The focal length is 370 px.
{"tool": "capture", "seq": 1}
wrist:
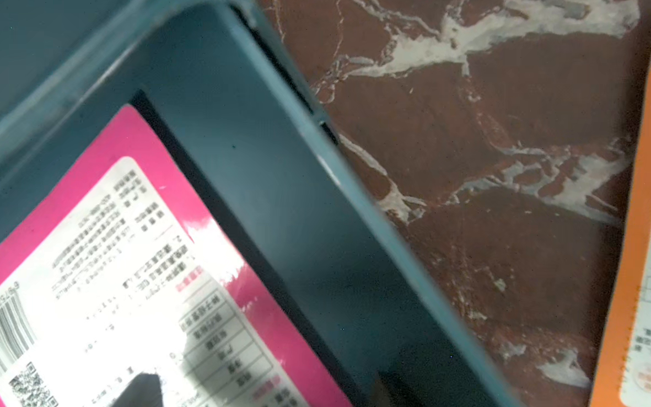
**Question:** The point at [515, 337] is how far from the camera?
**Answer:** 6.9 inches

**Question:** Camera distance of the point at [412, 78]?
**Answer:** 6.9 inches

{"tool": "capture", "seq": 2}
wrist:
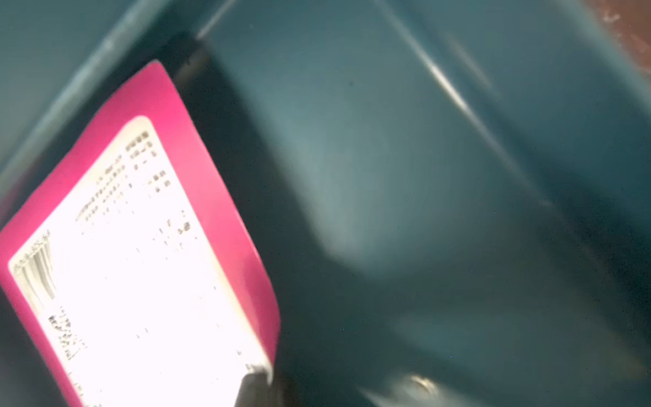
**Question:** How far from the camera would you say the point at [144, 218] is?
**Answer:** 3.9 inches

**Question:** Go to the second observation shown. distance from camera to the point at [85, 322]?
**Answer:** 4.5 inches

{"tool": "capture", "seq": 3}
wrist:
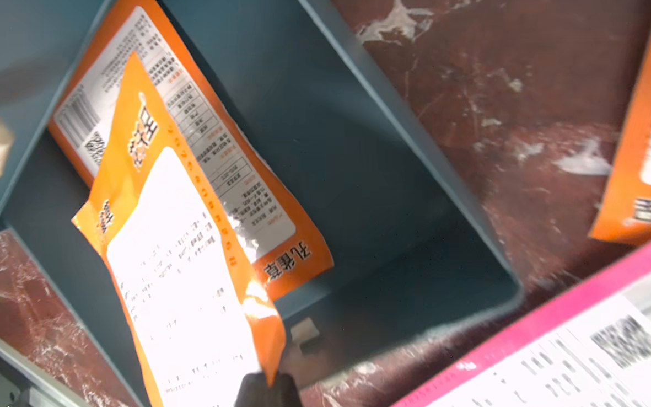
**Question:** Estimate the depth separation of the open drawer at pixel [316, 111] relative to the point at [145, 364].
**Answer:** 2.0 inches

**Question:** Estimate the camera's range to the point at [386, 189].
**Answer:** 7.3 inches

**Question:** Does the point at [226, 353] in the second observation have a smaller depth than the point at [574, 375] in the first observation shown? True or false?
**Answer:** true

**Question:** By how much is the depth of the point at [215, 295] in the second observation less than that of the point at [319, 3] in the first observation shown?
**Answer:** 3.2 inches

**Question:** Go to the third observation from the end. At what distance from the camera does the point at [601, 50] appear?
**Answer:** 6.6 inches

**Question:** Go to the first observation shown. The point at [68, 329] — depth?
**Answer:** 4.5 inches

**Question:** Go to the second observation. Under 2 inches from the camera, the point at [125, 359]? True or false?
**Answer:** false

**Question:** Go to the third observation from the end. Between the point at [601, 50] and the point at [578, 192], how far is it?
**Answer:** 2.1 inches

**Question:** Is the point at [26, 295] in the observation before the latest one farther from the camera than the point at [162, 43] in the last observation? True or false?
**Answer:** false

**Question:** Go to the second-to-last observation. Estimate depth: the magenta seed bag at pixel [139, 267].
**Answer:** 4.1 inches

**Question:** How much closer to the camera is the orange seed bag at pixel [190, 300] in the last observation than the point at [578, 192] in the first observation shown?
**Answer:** 2.3 inches

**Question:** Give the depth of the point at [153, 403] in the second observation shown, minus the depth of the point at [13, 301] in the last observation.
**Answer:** -7.2 inches

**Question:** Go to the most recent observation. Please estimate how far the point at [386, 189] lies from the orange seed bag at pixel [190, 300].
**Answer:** 4.3 inches

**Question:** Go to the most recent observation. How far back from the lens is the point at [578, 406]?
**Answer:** 7.4 inches

